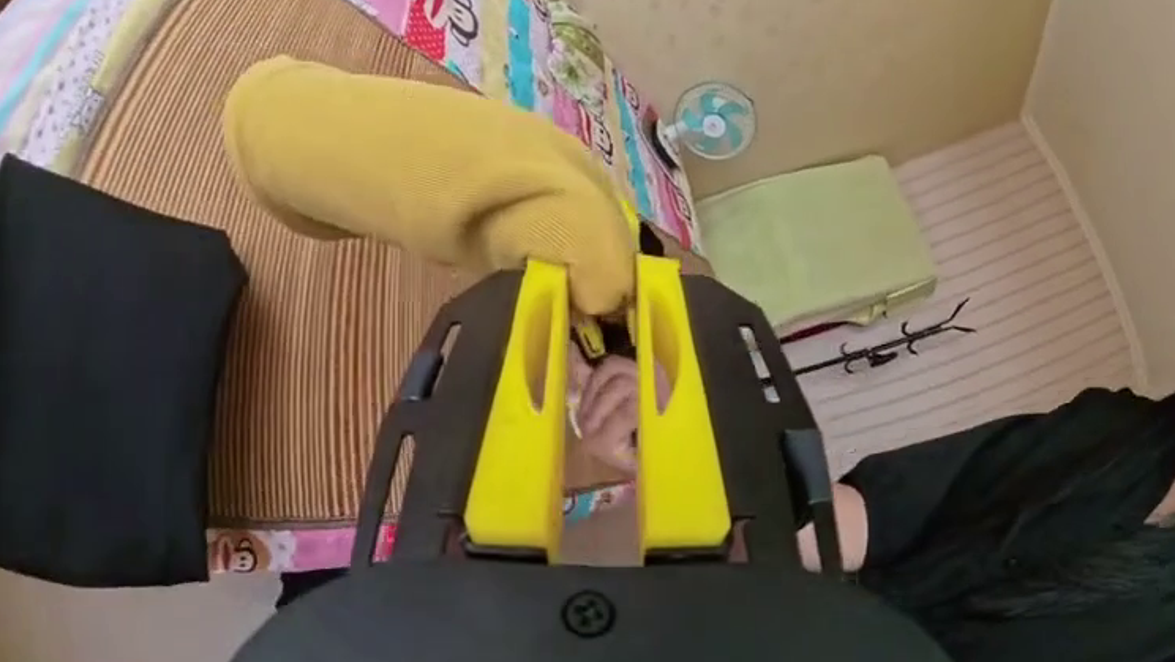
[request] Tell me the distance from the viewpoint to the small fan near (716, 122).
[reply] It's roughly 198.4 cm from the lens.
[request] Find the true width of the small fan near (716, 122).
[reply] 39.3 cm or so.
